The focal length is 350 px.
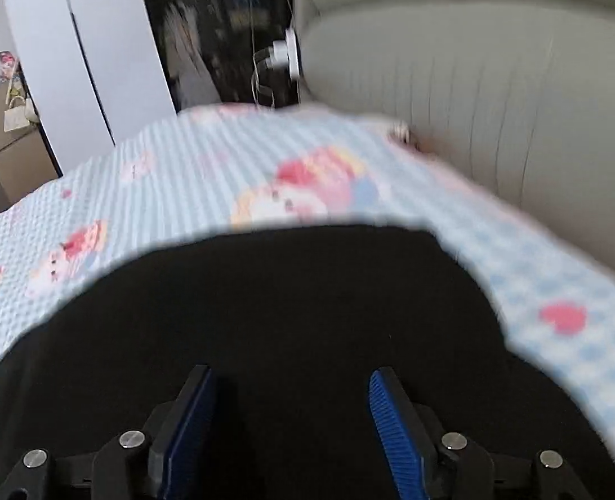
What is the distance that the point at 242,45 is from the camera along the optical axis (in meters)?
1.692

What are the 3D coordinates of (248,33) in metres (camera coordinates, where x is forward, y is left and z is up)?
(1.661, 0.305, 1.221)

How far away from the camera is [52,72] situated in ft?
4.485

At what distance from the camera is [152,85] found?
164.2 cm

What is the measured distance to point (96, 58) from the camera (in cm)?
144.0

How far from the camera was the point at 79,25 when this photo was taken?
1.299m

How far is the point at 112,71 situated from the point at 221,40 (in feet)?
2.034

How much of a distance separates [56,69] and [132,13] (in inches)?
20.43

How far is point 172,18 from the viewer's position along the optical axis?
4.938 ft

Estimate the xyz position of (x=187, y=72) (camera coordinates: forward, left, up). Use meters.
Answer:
(1.696, 0.650, 1.011)

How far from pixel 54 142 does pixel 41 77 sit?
16.40 inches

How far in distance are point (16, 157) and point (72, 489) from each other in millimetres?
2371

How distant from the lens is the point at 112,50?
1454 mm

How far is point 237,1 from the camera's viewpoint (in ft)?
5.072
